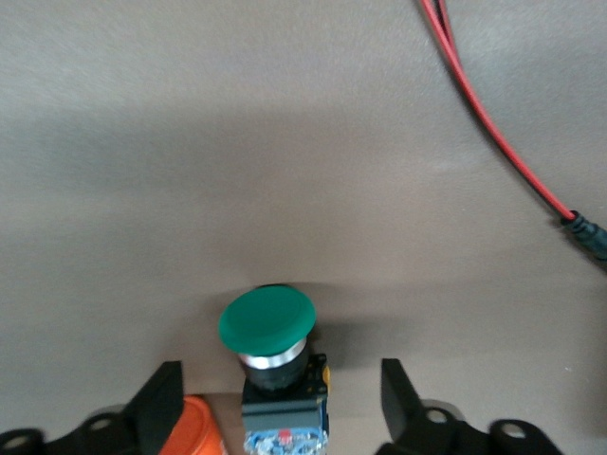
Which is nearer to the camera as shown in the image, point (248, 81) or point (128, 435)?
point (128, 435)

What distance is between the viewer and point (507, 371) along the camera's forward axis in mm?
174

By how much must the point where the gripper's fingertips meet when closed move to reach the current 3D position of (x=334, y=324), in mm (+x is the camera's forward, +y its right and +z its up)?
(3, 23, 20)

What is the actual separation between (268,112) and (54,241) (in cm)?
10.6

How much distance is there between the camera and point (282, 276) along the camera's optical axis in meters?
0.159

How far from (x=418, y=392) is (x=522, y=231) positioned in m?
0.092

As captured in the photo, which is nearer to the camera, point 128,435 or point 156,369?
point 128,435

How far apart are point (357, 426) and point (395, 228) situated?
0.110m

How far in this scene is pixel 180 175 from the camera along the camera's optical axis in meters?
0.143

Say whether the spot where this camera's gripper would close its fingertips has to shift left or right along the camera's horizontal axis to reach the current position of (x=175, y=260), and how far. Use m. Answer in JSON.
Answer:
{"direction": "left", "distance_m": 0.045}

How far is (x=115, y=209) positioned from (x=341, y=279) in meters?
0.098

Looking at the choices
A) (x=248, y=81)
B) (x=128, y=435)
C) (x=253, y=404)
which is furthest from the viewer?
(x=253, y=404)

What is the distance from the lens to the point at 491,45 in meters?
0.124

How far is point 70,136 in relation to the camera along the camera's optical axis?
139mm

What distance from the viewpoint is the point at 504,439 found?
3.74 inches

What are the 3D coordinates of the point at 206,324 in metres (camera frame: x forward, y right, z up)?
(0.169, -0.046, -0.043)

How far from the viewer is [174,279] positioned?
16.0cm

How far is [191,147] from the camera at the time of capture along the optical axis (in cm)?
13.9

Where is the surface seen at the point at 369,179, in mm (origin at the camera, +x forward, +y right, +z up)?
(142, 24, 20)

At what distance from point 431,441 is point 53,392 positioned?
0.186 meters

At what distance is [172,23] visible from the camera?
4.89 inches

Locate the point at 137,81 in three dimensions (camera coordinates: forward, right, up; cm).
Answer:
(13.1, -6.0, 5.4)

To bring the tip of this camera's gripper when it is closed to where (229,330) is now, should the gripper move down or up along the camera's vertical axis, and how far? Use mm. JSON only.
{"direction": "up", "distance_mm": 24}

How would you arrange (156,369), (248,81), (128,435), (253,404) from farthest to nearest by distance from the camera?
(156,369)
(253,404)
(248,81)
(128,435)

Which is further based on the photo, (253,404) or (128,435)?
(253,404)

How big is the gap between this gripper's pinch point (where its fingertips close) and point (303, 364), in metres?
0.017

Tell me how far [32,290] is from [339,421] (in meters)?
0.159
